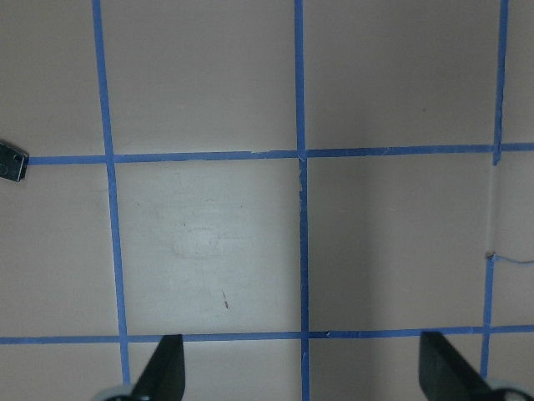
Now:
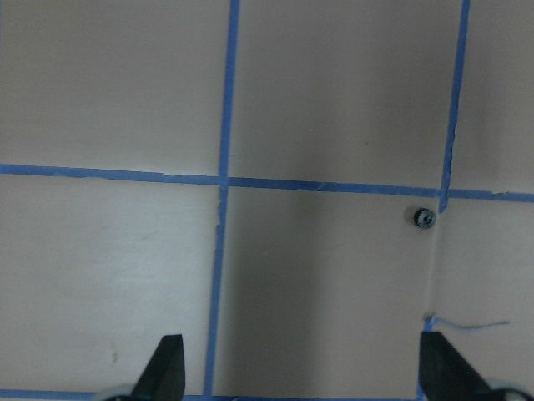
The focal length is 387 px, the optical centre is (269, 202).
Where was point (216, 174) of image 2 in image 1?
[295, 148]
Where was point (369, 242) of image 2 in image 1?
[431, 196]
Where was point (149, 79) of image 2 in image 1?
[236, 74]
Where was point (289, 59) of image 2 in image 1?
[352, 43]
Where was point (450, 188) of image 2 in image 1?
[502, 143]
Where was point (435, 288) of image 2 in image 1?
[493, 231]
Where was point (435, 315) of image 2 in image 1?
[496, 253]
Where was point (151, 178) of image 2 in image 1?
[243, 156]
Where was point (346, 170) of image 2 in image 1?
[408, 135]
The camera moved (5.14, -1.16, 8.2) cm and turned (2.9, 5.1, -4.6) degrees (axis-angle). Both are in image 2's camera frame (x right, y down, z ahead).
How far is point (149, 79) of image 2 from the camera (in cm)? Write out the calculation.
Match in image 1: (236, 74)
Lens distortion: small
Corrected for the turn = (236, 74) rotated by (-2.9, -5.1, 4.6) degrees = (211, 91)
Parallax in x = 211 - 149 = 62 px
Pixels from centre = 211 - 269 = -58 px
Depth = (focal length × move right - pixels from centre × move ahead) / parallax = (387 × 5.14 - (-58) × 8.2) / 62 = (1989.18 - (-475.6)) / 62 = 2464.78 / 62 = 39.8 cm
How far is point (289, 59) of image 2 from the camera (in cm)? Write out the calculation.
Match in image 1: (352, 43)
Lens distortion: small
Corrected for the turn = (352, 43) rotated by (-2.9, -5.1, 4.6) degrees = (327, 73)
Parallax in x = 327 - 289 = 38 px
Pixels from centre = 327 - 269 = 58 px
Depth = (focal length × move right - pixels from centre × move ahead) / parallax = (387 × 5.14 - 58 × 8.2) / 38 = (1989.18 - 475.6) / 38 = 1513.58 / 38 = 39.8 cm
